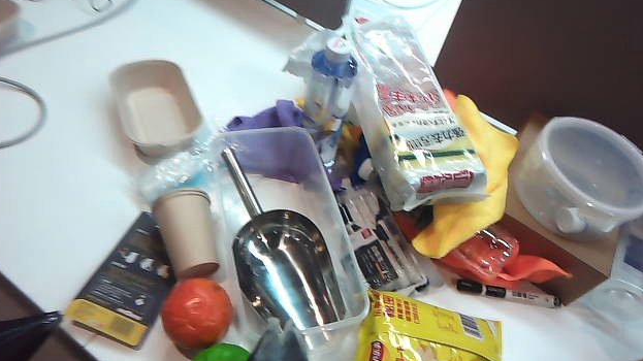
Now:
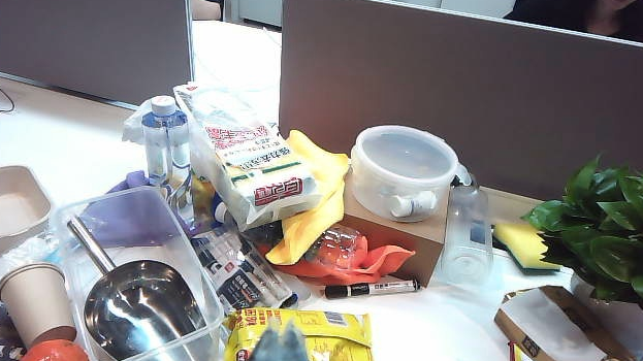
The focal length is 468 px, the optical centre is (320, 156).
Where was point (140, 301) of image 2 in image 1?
[280, 247]
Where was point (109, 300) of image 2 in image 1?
[251, 241]
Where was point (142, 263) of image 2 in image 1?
[287, 212]
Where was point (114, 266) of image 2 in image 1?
[261, 210]
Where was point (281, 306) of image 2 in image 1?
[413, 292]
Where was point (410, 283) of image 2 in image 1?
[551, 298]
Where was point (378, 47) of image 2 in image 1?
[596, 16]
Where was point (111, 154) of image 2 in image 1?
[256, 61]
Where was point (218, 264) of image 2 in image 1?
[354, 224]
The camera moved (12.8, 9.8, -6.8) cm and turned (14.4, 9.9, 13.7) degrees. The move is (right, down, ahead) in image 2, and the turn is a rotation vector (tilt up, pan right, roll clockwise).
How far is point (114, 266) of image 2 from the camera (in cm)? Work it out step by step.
In image 1: (261, 210)
Lens distortion: small
Corrected for the turn = (261, 210) rotated by (-14.4, -9.9, -13.7) degrees = (201, 364)
Parallax in y = 364 - 266 = 98 px
Pixels from centre = 364 - 156 = 208 px
Depth = (focal length * move down - pixels from centre * move ahead) / parallax = (468 * 9.8 - 208 * (-6.8)) / 98 = (4586.4 - (-1414.4)) / 98 = 6000.8 / 98 = 61.2 cm
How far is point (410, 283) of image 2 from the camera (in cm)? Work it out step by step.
In image 1: (551, 298)
Lens distortion: small
Corrected for the turn = (551, 298) rotated by (-14.4, -9.9, -13.7) degrees = (515, 368)
Parallax in x = 515 - 410 = 105 px
Pixels from centre = 515 - 320 = 195 px
Depth = (focal length * move right - pixels from centre * move ahead) / parallax = (468 * 12.8 - 195 * (-6.8)) / 105 = (5990.4 - (-1326)) / 105 = 7316.4 / 105 = 69.7 cm
